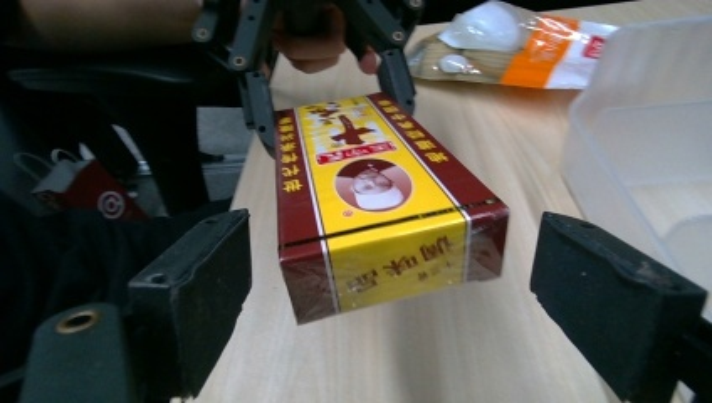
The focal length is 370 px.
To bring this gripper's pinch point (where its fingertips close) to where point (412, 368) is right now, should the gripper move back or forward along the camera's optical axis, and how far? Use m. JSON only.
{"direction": "forward", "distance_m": 0.073}

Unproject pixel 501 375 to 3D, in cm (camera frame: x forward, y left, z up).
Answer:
(17.8, -7.2, -8.5)

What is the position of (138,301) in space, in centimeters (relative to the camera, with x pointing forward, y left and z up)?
(6.3, 3.7, -1.7)

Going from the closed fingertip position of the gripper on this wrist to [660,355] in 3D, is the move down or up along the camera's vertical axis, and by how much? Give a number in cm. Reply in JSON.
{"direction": "down", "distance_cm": 1.8}

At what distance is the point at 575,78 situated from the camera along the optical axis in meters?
0.295

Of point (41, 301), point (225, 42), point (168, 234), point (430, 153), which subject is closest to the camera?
point (430, 153)

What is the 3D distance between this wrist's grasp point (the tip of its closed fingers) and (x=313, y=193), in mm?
25

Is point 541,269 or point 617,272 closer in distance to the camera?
point 617,272

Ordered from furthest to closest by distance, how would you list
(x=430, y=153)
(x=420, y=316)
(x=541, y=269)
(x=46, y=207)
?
(x=46, y=207) > (x=420, y=316) > (x=430, y=153) > (x=541, y=269)

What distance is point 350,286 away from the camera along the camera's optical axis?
98 mm

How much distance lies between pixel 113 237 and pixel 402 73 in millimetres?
300

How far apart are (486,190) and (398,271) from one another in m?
0.034

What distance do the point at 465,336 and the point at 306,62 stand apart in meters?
0.196

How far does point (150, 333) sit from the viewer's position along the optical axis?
63mm

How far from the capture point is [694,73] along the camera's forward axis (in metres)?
0.213

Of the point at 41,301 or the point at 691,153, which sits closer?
the point at 691,153

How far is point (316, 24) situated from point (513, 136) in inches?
6.90

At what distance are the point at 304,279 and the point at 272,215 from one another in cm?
18.0

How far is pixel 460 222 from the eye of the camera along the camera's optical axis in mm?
95

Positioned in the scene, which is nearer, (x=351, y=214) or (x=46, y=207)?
(x=351, y=214)

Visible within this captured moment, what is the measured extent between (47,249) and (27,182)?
0.726 m

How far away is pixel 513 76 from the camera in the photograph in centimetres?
30.9

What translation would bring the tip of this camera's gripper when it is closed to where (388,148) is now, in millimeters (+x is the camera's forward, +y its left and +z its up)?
(19, -3, 28)

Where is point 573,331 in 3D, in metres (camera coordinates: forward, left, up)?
(0.081, -0.049, -0.029)

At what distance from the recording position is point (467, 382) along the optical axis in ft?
0.583

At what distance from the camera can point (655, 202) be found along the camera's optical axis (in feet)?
0.763

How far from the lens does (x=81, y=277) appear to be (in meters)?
0.276
